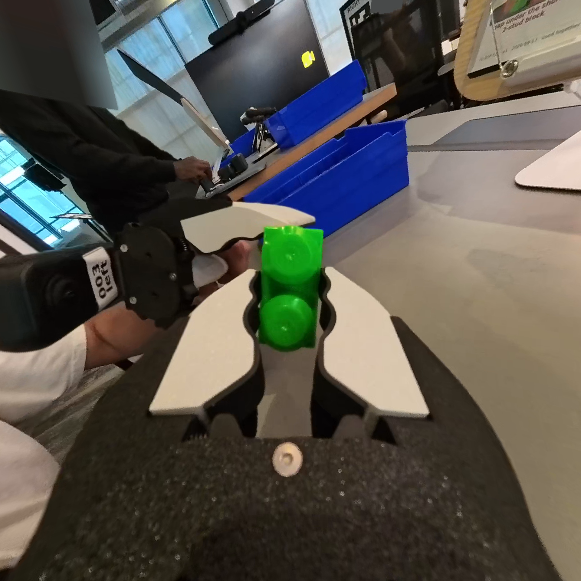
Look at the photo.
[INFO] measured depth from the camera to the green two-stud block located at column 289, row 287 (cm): 12.1
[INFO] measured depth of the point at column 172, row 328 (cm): 8.7
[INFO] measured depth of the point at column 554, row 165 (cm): 29.1
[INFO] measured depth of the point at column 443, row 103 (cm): 134.1
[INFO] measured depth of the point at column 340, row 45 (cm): 423.0
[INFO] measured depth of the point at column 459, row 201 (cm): 33.6
